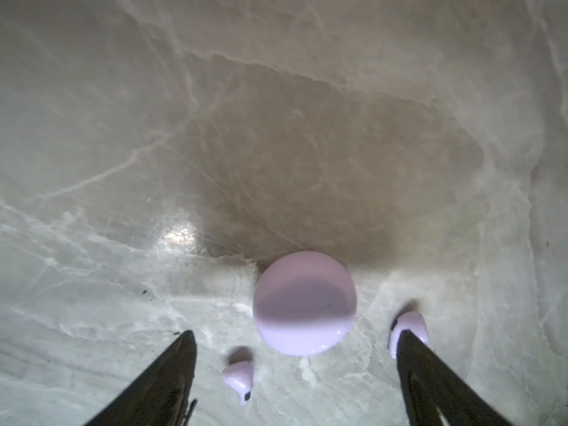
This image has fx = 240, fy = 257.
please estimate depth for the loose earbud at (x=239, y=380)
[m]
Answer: 0.13
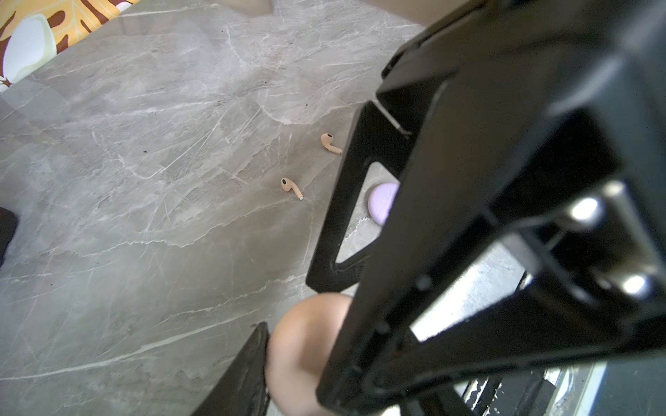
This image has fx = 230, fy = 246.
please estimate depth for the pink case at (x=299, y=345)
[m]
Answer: 0.08
